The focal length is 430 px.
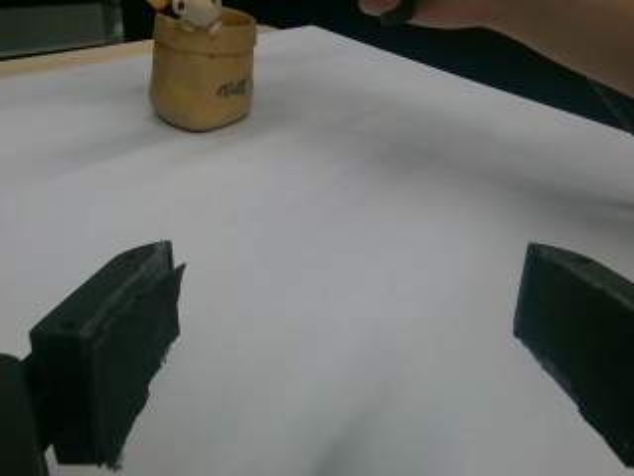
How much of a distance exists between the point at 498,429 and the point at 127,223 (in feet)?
0.70

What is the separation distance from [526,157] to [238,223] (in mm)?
296

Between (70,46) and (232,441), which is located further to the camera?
(70,46)

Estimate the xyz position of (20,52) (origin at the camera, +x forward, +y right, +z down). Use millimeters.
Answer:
(1516, -1066, -667)

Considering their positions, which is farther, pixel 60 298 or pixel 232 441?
pixel 60 298

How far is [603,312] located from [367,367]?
5.15 inches

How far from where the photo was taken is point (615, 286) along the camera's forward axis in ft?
0.25

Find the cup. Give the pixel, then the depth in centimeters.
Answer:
[201, 76], 31.1 centimeters

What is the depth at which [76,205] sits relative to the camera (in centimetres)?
24.6

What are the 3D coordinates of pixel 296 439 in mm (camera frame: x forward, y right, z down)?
(164, -8, 77)

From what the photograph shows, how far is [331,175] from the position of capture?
32.3 cm

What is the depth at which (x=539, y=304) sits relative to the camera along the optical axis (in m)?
0.09

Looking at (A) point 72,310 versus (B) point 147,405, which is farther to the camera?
(B) point 147,405

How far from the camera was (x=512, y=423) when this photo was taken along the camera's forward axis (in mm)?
187

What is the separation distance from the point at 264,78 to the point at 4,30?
152.0 centimetres

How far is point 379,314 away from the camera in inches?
8.75

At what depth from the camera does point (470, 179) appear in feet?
1.18

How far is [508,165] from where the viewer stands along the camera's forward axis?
39.1cm
